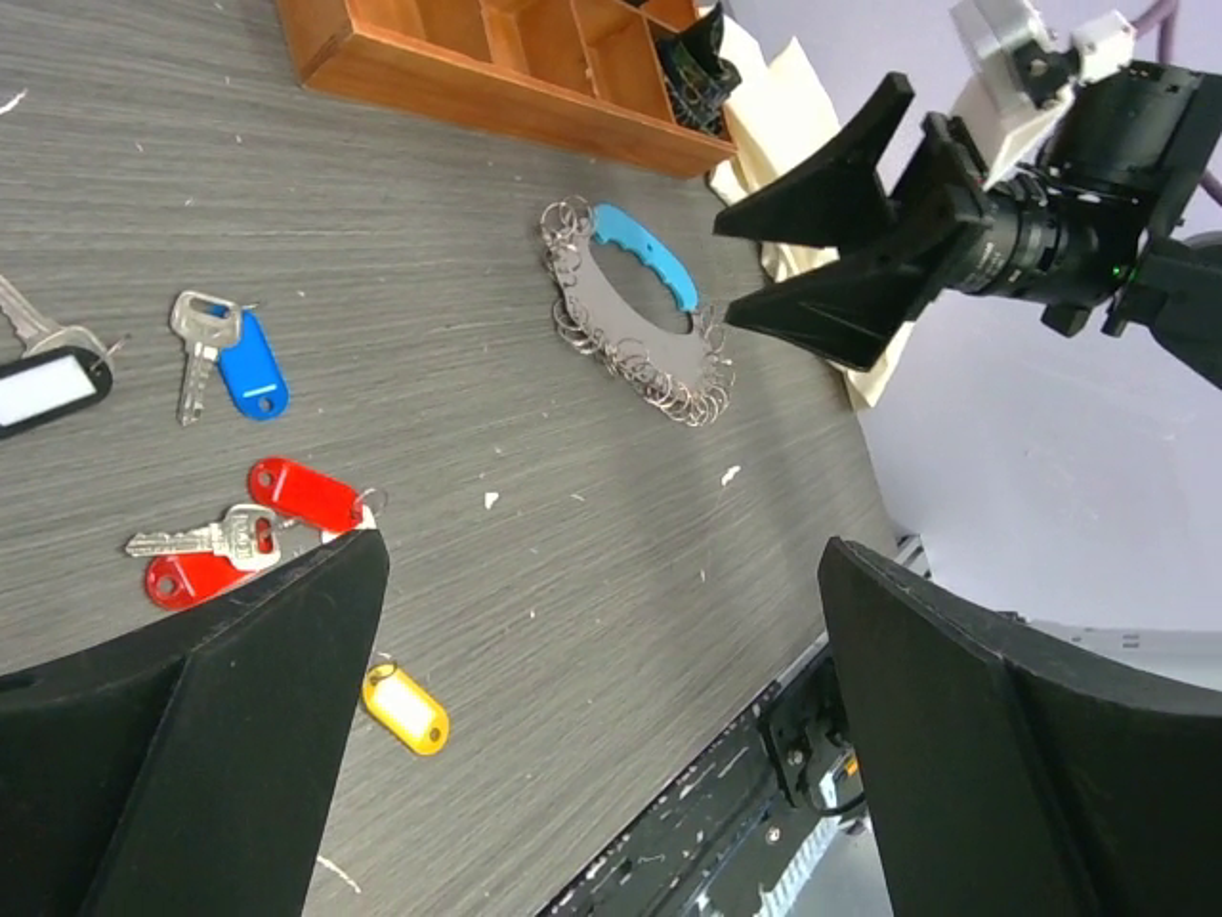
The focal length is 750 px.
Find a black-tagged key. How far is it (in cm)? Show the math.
Position in the image: (48, 386)
Edge pixels: (39, 355), (59, 416)
Size in the image = √((59 - 39)² + (416 - 355)²) = 64 px
Physical size ≈ 2.1 cm
Depth = focal length × physical size / size in the image = 750 × 2.1 / 64 = 24.6 cm
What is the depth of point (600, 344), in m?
0.48
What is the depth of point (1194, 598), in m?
0.70
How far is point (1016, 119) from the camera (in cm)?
31.6
